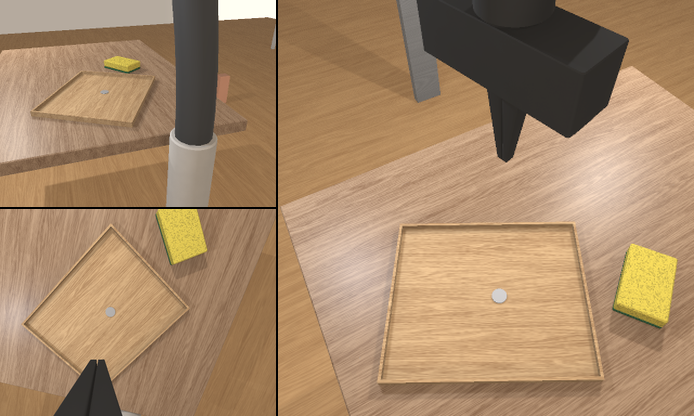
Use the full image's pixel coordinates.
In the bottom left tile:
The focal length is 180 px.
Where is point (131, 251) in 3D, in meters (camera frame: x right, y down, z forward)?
(-0.017, -0.129, 0.400)

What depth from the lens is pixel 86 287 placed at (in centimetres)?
39.8

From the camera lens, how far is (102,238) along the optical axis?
0.389 meters

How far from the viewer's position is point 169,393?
1.527ft

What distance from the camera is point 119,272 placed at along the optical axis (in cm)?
40.3

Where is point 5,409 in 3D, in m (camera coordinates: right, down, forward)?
(-0.876, 0.638, 1.064)

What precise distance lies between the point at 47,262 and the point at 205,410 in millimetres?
1321

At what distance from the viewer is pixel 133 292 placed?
41.3 centimetres

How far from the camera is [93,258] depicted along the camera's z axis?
391 mm

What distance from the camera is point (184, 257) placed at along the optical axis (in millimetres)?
394

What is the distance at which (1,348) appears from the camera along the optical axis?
15.42 inches

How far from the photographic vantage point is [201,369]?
46.7cm

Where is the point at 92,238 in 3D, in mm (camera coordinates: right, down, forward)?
(-97, -155, 388)
